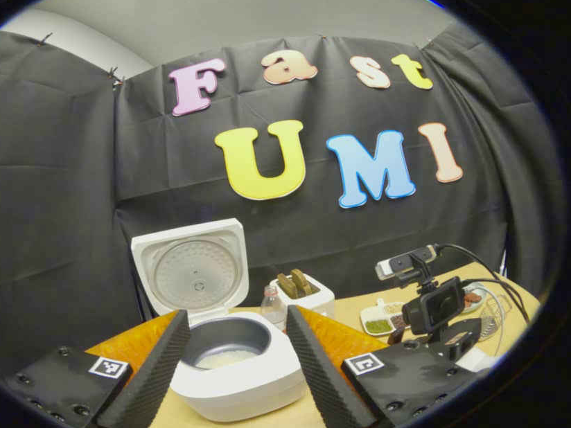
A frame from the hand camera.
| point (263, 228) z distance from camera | 0.868 m |
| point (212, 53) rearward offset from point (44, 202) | 0.425 m |
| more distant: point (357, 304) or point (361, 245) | point (361, 245) |
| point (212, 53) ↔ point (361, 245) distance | 1.299 m |
